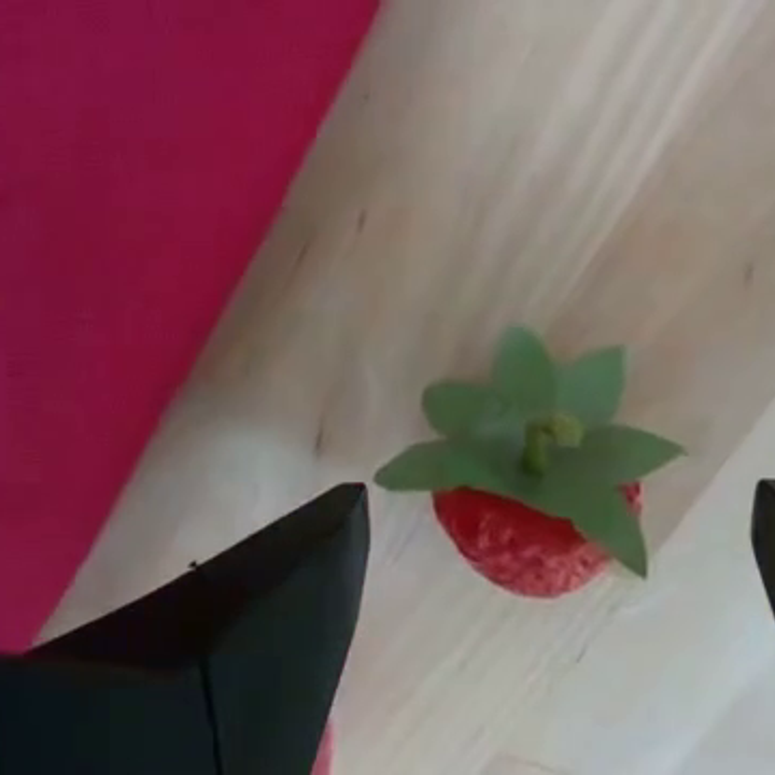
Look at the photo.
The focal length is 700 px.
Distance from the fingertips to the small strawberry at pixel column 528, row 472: 1.2 cm.
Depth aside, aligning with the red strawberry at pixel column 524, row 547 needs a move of 0.6 cm to the left and 0.1 cm down.
